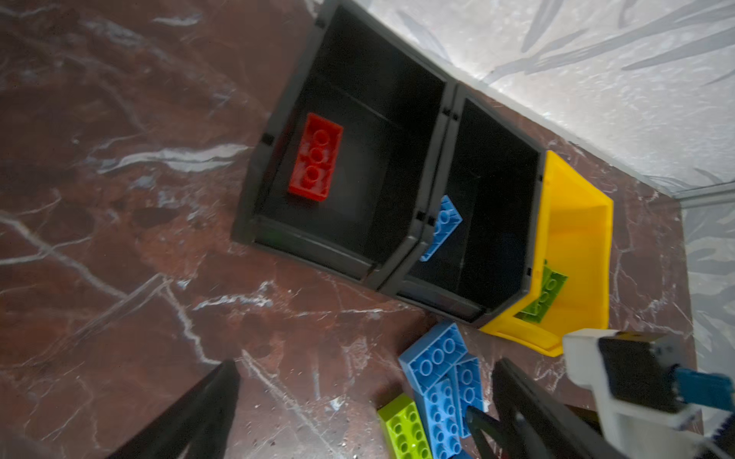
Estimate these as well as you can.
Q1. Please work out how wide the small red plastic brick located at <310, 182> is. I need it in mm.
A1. ~32 millimetres

